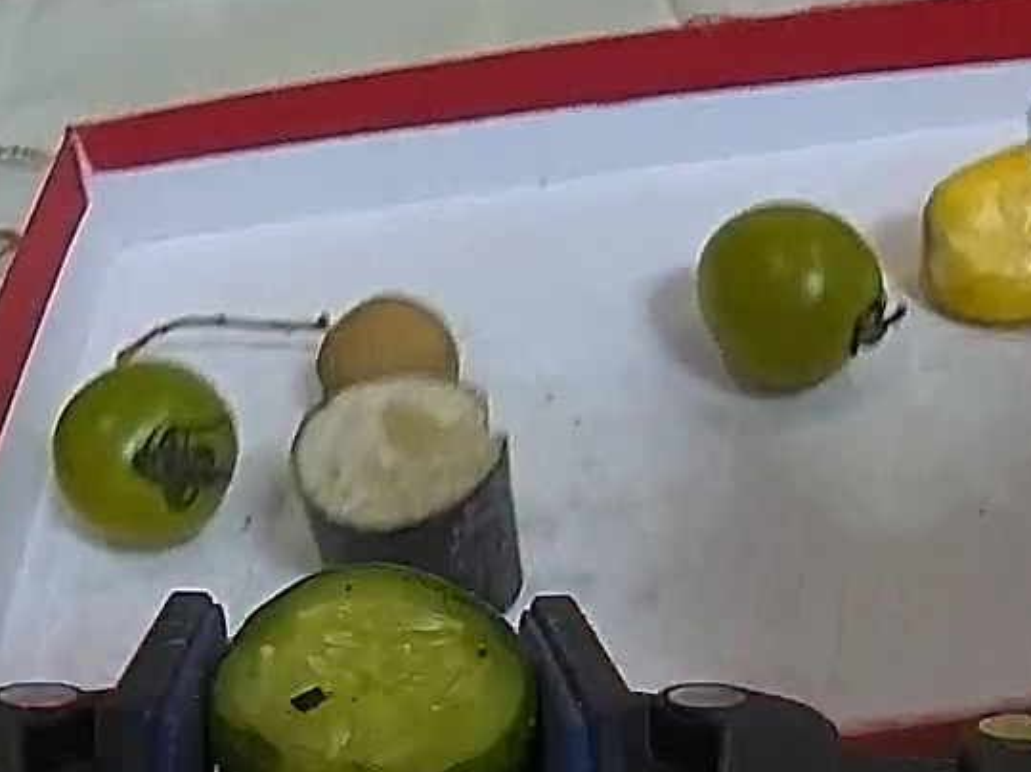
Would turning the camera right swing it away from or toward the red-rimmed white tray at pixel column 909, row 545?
toward
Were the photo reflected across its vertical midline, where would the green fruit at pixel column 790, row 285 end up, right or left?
left
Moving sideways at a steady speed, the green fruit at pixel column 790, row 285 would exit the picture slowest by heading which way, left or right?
left
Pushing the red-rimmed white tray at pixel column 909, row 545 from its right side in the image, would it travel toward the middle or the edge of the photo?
the middle
